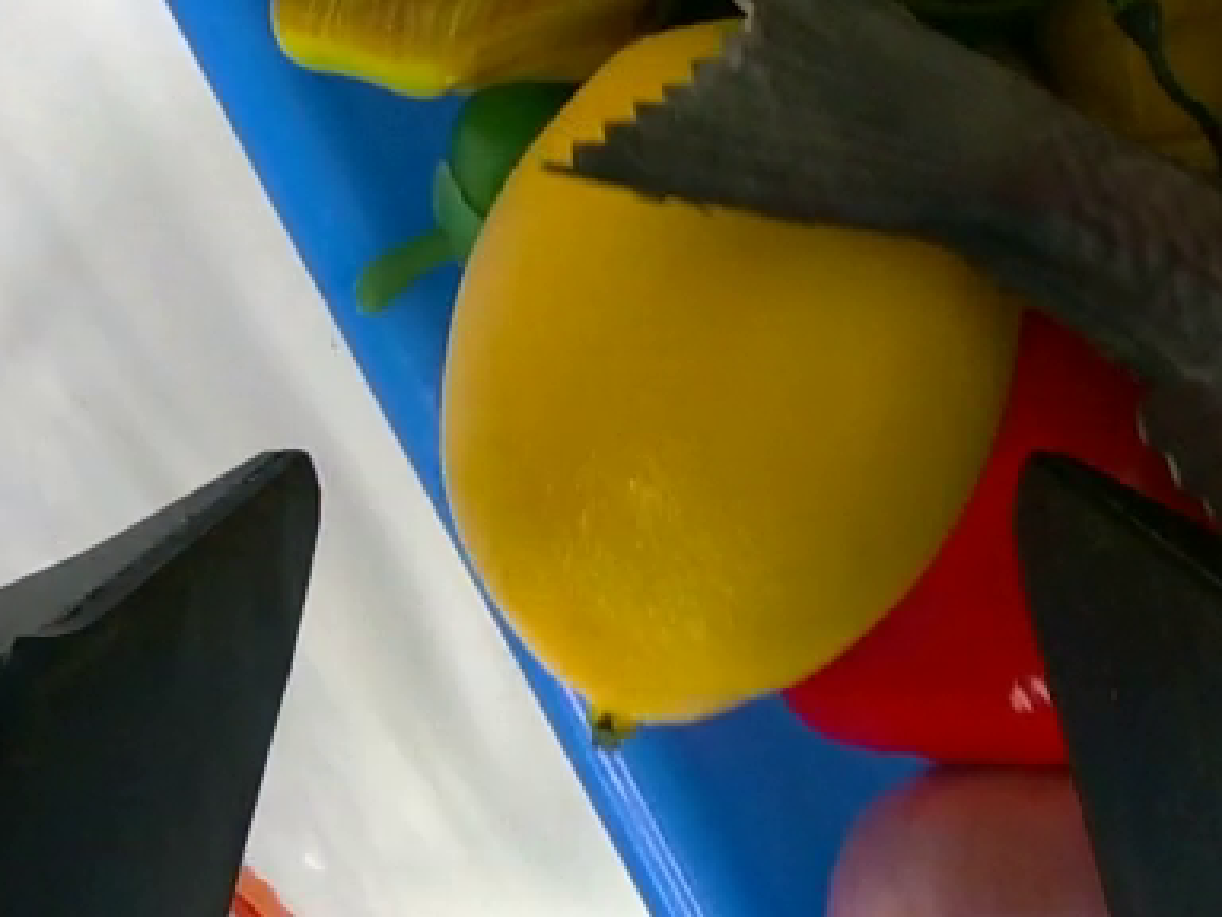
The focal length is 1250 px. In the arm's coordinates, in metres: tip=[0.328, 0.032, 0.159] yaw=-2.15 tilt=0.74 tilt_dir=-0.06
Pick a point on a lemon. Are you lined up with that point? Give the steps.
Lemon: at (727, 307)
Going straight down, the gripper lands at: (659, 481)
Offset right in the image ~ 0.017 m
Offset up in the image ~ 0.028 m
Image right, in the arm's axes = (cos(yaw), sin(yaw)) = (cos(-2.15), sin(-2.15)) = (-0.547, -0.837)
Image up, in the arm's axes = (-sin(yaw), cos(yaw)) = (0.837, -0.547)
Move = offset right * image right + offset up * image up = 0.017 * (-0.547, -0.837) + 0.028 * (0.837, -0.547) = (0.014, -0.030) m
Goal = tip + move = (0.328, 0.032) + (0.014, -0.030) = (0.342, 0.002) m
Distance to move = sqrt(0.014**2 + (-0.030)**2) = 0.033 m
Lined up (within 0.02 m)? 0.033 >= 0.02, so no
